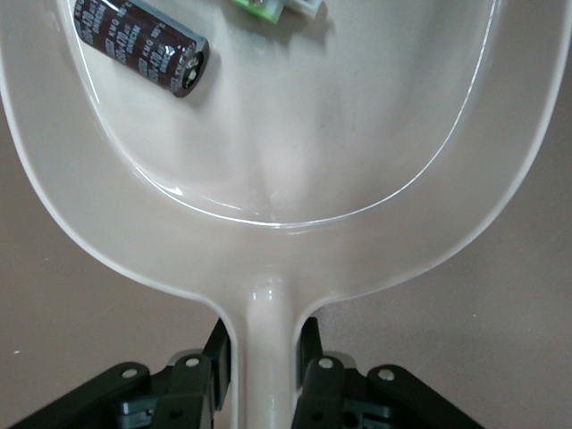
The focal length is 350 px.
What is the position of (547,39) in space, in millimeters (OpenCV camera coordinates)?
(100, -69, 133)

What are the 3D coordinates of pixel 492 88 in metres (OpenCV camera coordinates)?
(0.090, -0.058, 0.152)

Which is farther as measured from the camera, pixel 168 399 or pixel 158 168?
pixel 158 168

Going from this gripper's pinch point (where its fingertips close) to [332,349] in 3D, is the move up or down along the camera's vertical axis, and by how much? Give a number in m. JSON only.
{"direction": "down", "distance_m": 0.026}

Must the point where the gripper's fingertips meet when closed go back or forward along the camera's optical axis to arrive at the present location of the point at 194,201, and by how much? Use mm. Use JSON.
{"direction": "forward", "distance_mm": 22}

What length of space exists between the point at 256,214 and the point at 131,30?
0.104 m

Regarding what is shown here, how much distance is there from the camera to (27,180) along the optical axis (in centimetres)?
21.3

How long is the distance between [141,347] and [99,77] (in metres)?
0.180

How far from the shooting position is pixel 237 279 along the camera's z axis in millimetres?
154

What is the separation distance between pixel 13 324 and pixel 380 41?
30.6 cm

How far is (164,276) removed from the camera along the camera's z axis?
0.482ft

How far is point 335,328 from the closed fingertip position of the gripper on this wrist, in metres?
0.076

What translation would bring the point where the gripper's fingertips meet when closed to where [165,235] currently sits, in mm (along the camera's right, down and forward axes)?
(-49, -54, 2)

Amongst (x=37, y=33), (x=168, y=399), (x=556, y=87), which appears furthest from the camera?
(x=37, y=33)

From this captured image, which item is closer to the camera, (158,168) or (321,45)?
(321,45)

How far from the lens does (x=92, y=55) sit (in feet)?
0.565

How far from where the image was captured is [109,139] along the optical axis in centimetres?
17.9

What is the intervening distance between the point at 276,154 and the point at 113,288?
0.148m

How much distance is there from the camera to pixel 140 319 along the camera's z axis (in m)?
0.239

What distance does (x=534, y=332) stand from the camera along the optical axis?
21.4 centimetres

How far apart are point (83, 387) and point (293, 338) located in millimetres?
73

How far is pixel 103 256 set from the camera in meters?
0.141

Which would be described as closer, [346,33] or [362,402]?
[362,402]

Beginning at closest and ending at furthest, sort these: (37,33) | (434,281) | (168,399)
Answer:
(168,399) → (37,33) → (434,281)

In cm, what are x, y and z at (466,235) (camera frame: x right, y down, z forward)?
(7.3, 0.7, 14.2)

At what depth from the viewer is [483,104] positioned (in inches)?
6.13

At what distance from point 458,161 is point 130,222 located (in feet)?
0.513
